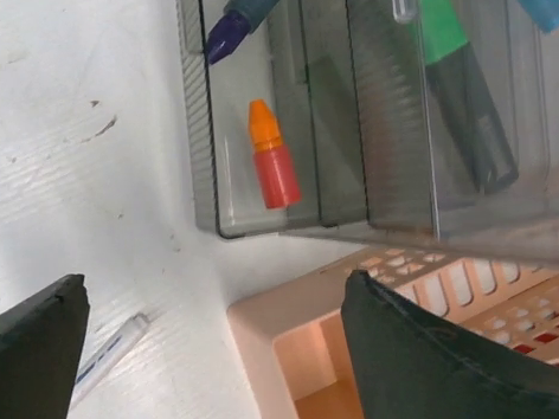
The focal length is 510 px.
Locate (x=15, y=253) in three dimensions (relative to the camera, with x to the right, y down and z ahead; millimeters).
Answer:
(-160, 27, 293)

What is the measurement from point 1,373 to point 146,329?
0.240 meters

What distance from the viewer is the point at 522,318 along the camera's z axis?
0.388m

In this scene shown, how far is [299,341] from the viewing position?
36.0 cm

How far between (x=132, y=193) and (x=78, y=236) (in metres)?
0.043

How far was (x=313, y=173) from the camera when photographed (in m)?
0.307

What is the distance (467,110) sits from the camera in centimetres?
25.9

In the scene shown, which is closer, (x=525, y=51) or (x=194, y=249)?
(x=525, y=51)

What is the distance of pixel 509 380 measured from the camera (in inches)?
2.99

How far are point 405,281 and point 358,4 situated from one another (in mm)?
148

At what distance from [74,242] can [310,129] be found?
0.526 feet

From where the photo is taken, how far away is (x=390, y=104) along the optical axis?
9.08 inches

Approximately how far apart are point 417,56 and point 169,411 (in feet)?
0.852

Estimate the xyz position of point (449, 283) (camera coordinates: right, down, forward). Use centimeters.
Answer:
(12.8, 5.7, 40.6)

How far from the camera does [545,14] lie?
27.9 cm

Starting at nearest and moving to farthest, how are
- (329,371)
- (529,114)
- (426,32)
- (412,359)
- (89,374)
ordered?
(412,359) < (426,32) < (529,114) < (89,374) < (329,371)

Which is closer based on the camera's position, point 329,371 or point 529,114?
point 529,114

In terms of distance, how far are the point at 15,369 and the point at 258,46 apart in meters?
0.299

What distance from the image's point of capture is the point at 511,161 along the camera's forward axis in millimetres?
269

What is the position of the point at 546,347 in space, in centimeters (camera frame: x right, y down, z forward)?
(16.7, 8.7, 34.0)

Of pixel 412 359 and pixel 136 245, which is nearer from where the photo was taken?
pixel 412 359

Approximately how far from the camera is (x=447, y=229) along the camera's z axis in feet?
0.701

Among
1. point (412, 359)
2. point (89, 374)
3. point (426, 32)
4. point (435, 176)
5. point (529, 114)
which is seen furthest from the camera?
point (89, 374)
